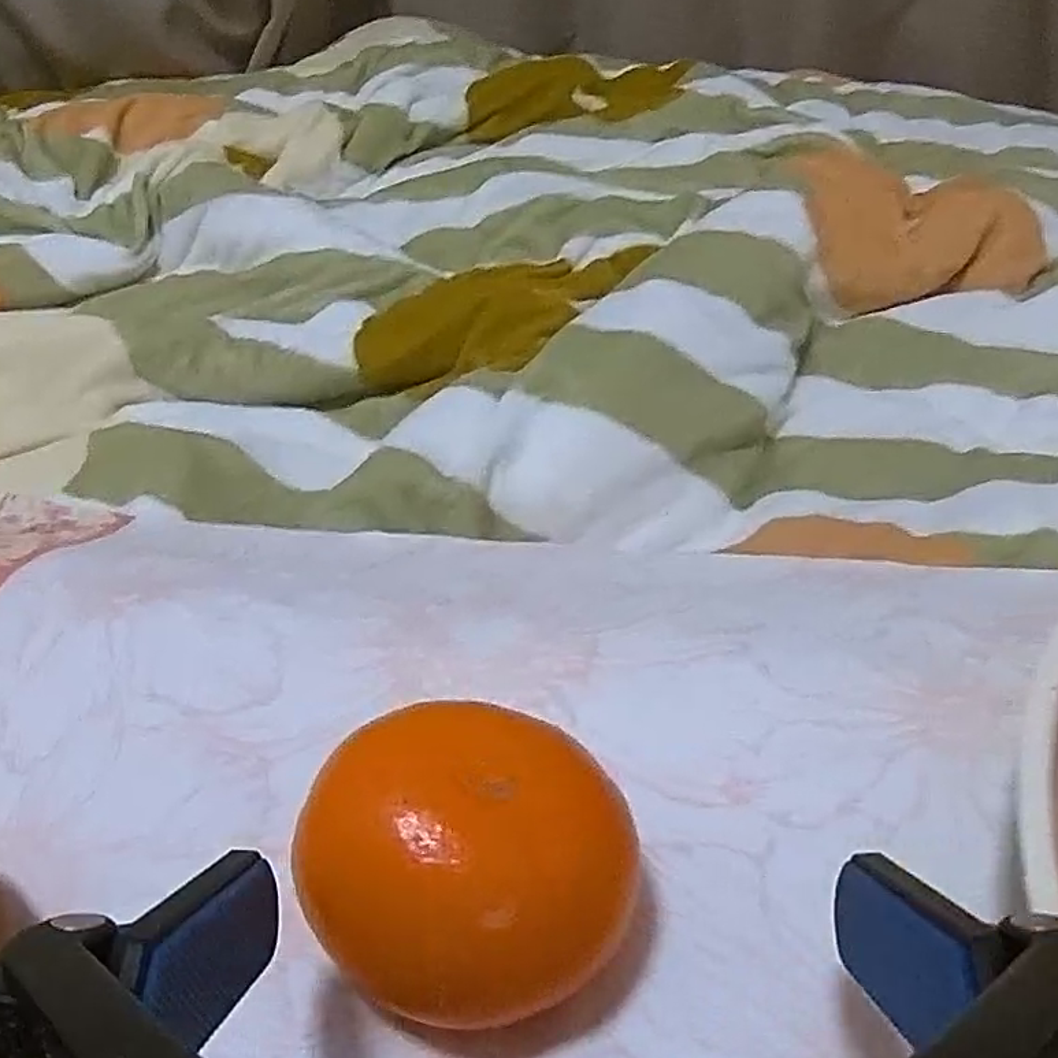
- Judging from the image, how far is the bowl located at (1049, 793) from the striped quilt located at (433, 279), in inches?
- Best guess: 24.7 inches.
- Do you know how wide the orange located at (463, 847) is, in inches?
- Around 2.2 inches, I'd say.
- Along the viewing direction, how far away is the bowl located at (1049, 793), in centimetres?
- I'd estimate 16.1 centimetres.
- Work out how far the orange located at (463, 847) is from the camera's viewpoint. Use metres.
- Close to 0.155 metres.
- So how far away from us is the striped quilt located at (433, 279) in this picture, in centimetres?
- 69.8 centimetres, roughly.
